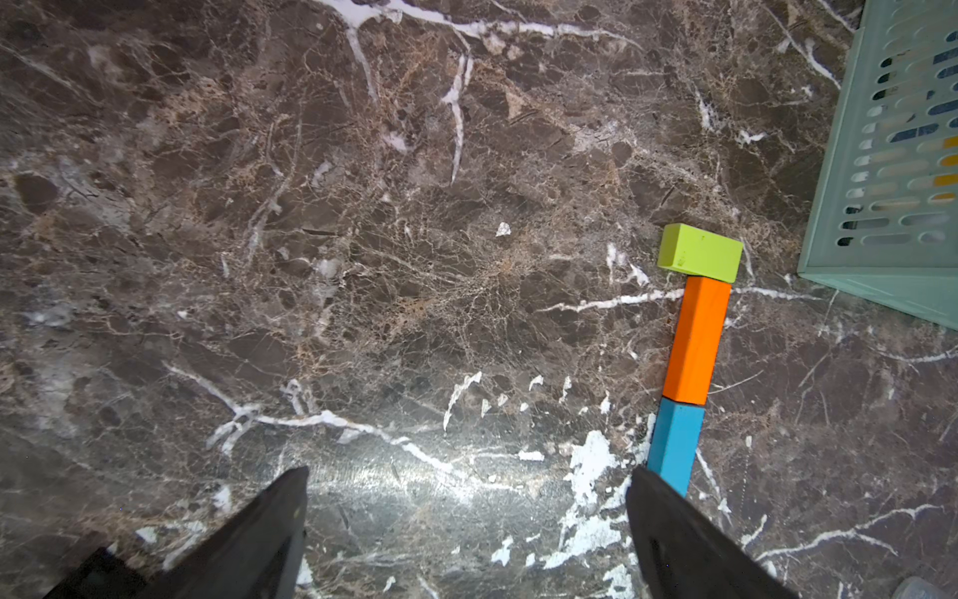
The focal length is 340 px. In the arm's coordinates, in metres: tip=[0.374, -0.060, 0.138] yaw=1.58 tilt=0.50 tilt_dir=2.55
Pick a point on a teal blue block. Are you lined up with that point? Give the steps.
Teal blue block: at (680, 419)
Going straight down, the gripper lands at: (411, 372)
Offset right in the image ~ 0.200 m
Offset up in the image ~ -0.045 m
Image right, in the arm's axes = (cos(yaw), sin(yaw)) = (cos(1.58), sin(1.58)) = (-0.009, 1.000)
Image up, in the arm's axes = (-sin(yaw), cos(yaw)) = (-1.000, -0.009)
Move = offset right * image right + offset up * image up = 0.200 * (-0.009, 1.000) + (-0.045) * (-1.000, -0.009) = (0.043, 0.200) m
New position = tip + move = (0.374, -0.060) + (0.043, 0.200) = (0.417, 0.140) m
Length of the move = sqrt(0.043**2 + 0.200**2) = 0.205 m
Lined up (within 0.02 m)? 0.205 >= 0.02, so no
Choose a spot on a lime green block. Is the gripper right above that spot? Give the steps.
Lime green block: at (700, 252)
Going straight down, the gripper lands at: (411, 372)
Offset right in the image ~ 0.208 m
Offset up in the image ~ 0.073 m
Image right, in the arm's axes = (cos(yaw), sin(yaw)) = (cos(1.58), sin(1.58)) = (-0.009, 1.000)
Image up, in the arm's axes = (-sin(yaw), cos(yaw)) = (-1.000, -0.009)
Move = offset right * image right + offset up * image up = 0.208 * (-0.009, 1.000) + 0.073 * (-1.000, -0.009) = (-0.075, 0.207) m
New position = tip + move = (0.374, -0.060) + (-0.075, 0.207) = (0.299, 0.147) m
Length of the move = sqrt((-0.075)**2 + 0.207**2) = 0.220 m
Lined up (within 0.02 m)? 0.220 >= 0.02, so no
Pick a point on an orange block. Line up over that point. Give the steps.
Orange block: at (706, 292)
Going straight down, the gripper lands at: (411, 372)
Offset right in the image ~ 0.216 m
Offset up in the image ~ 0.046 m
Image right, in the arm's axes = (cos(yaw), sin(yaw)) = (cos(1.58), sin(1.58)) = (-0.009, 1.000)
Image up, in the arm's axes = (-sin(yaw), cos(yaw)) = (-1.000, -0.009)
Move = offset right * image right + offset up * image up = 0.216 * (-0.009, 1.000) + 0.046 * (-1.000, -0.009) = (-0.048, 0.216) m
New position = tip + move = (0.374, -0.060) + (-0.048, 0.216) = (0.326, 0.156) m
Length of the move = sqrt((-0.048)**2 + 0.216**2) = 0.221 m
Lined up before moving (within 0.02 m)? 0.221 >= 0.02, so no
